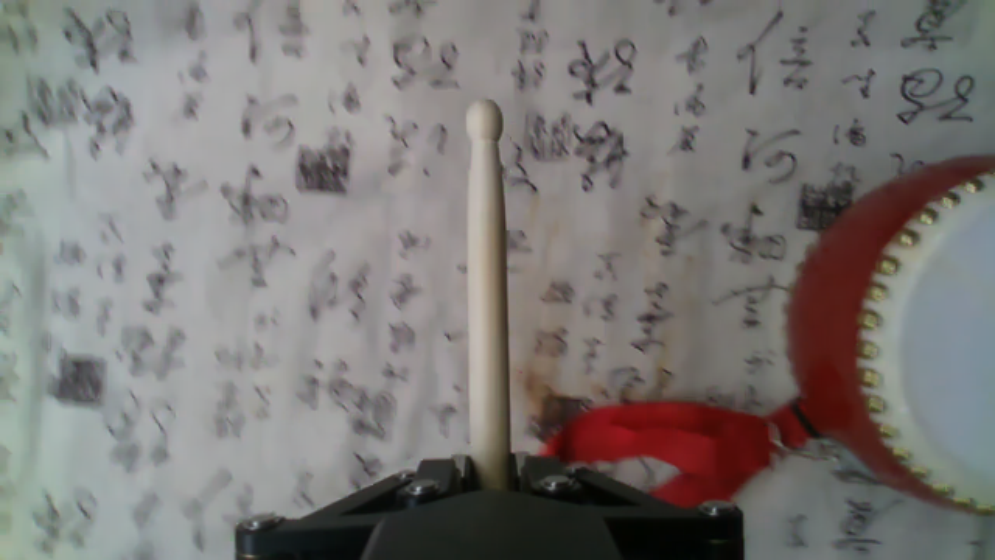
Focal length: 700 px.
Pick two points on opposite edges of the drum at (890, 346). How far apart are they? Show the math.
Real size ≈ 15.1 cm
Edge pixels: (890, 184), (890, 484)
Size in pixels = 484 − 184 = 300 px
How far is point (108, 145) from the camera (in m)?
0.435
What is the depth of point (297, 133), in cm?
43.2
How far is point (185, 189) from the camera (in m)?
0.433
